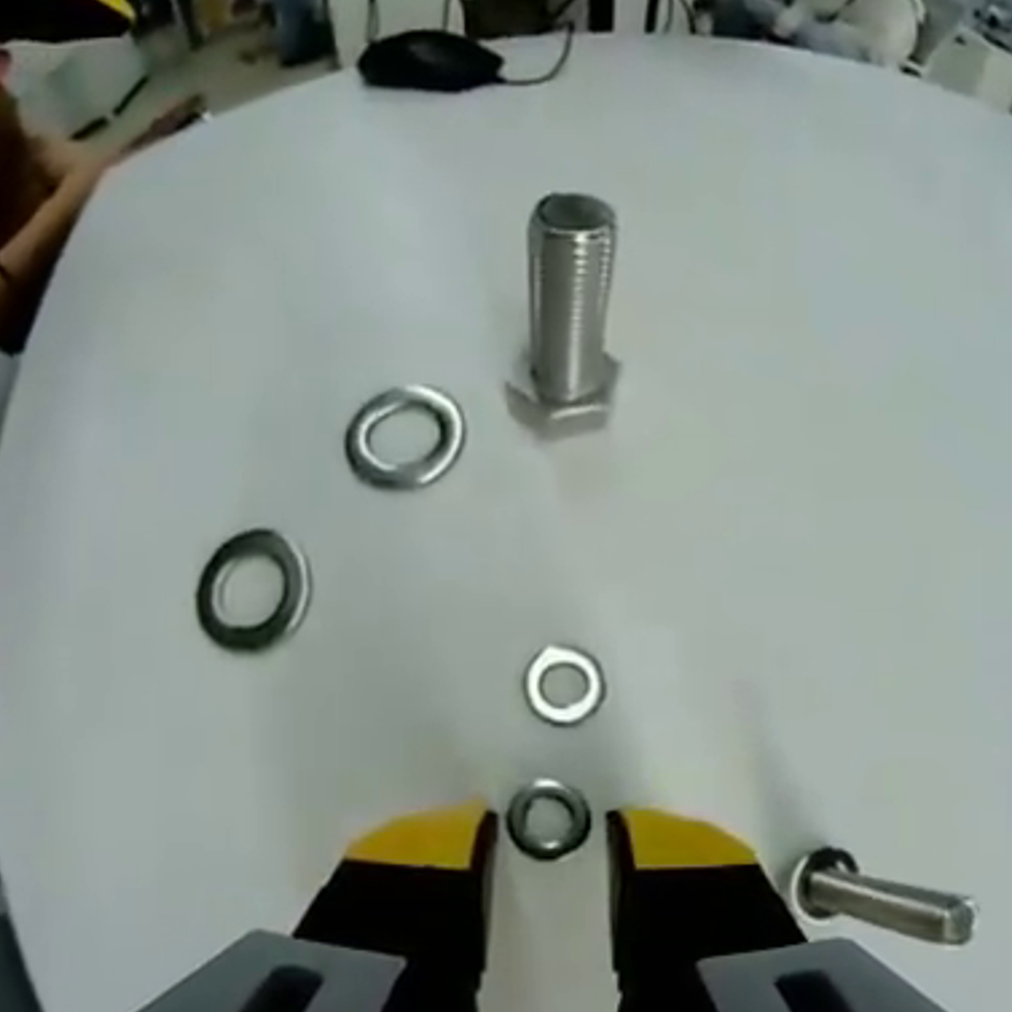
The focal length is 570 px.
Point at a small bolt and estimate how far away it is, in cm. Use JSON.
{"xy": [884, 905], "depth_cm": 7.8}
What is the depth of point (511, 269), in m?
0.189
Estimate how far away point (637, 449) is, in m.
0.158
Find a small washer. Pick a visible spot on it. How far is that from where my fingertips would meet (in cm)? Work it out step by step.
Where the fingertips would meet: at (545, 822), depth: about 12.5 cm
Small washer: at (562, 683), depth: about 13.5 cm
Forward = object depth - fingertip depth = 13.5 - 12.5 = 1.0 cm
Right of the fingertips: about 0.4 cm
Down from the fingertips: about -3.3 cm
Total distance = sqrt(forward^2 + right^2 + down^2) = sqrt(1.0^2 + 0.4^2 + (-3.3)^2) = 3.5 cm
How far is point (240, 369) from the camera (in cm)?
17.6
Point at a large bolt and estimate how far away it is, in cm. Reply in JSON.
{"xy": [567, 299], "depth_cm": 12.0}
